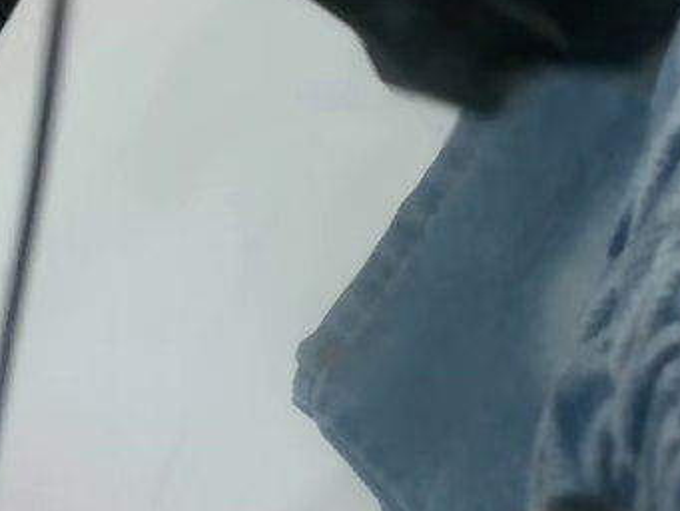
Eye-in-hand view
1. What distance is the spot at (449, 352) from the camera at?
~0.428 m
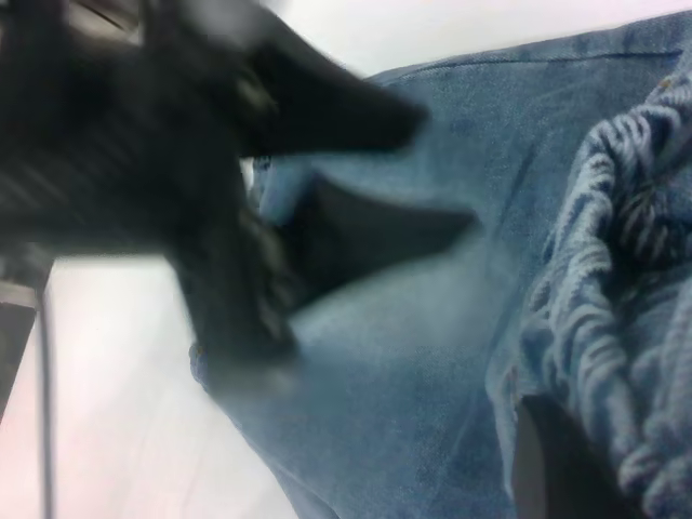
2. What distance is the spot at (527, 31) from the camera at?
~0.375 m
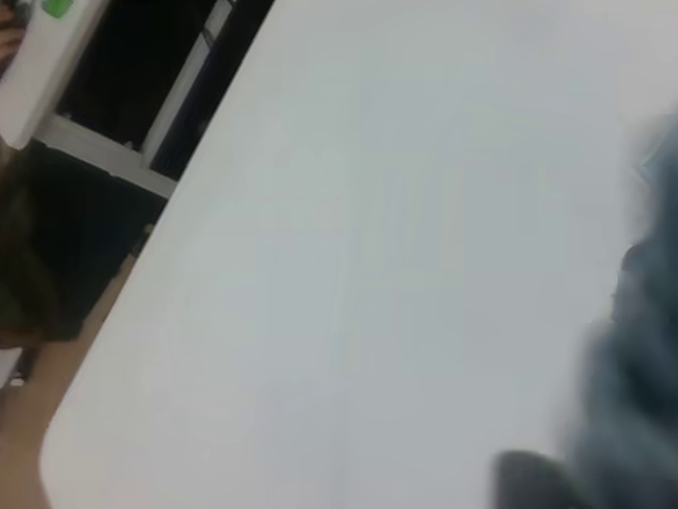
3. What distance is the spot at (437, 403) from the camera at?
~0.382 m
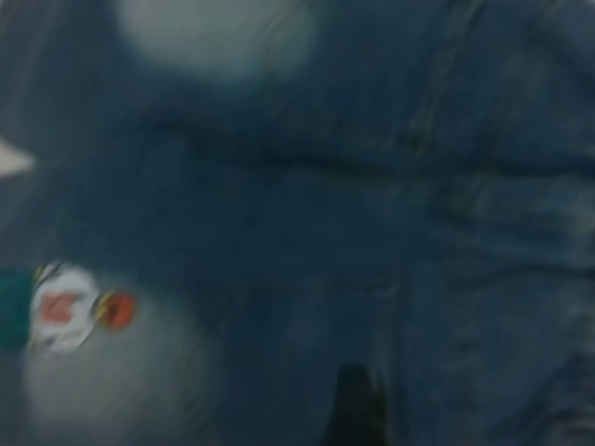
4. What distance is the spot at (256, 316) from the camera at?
~0.432 m
